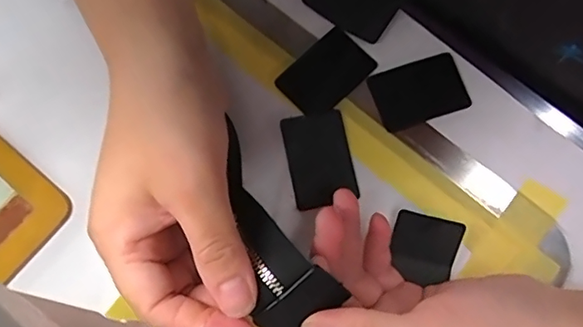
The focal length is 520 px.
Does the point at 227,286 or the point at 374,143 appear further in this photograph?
the point at 374,143

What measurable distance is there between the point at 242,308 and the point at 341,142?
12.3 centimetres

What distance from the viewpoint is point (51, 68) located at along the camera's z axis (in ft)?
0.990

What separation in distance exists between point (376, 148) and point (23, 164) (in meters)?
0.196

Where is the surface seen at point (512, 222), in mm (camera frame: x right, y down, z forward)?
(121, 32, 284)

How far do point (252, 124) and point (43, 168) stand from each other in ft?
0.385

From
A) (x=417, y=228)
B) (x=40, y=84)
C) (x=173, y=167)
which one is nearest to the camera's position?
(x=173, y=167)

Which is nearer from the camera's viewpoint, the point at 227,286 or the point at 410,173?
the point at 227,286

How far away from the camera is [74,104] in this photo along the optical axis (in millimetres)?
296

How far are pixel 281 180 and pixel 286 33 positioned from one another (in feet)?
0.291

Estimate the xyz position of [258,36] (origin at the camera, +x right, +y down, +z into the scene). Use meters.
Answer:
(-0.019, -0.075, 0.308)

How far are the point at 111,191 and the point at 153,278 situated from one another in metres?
0.038

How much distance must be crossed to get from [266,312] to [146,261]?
0.171 ft

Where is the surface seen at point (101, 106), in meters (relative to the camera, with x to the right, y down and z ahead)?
(-0.108, -0.032, 0.295)

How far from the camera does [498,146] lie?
0.982ft

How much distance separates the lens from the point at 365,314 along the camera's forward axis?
21.0cm

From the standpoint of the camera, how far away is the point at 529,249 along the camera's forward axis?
0.281 m

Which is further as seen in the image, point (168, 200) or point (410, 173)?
point (410, 173)

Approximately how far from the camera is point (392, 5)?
308mm

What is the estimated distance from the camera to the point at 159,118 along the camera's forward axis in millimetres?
202

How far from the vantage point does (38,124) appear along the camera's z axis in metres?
0.293

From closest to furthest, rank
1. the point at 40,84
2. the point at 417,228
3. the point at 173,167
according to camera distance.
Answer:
the point at 173,167 → the point at 417,228 → the point at 40,84

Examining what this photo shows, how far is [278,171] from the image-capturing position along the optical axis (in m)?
0.292
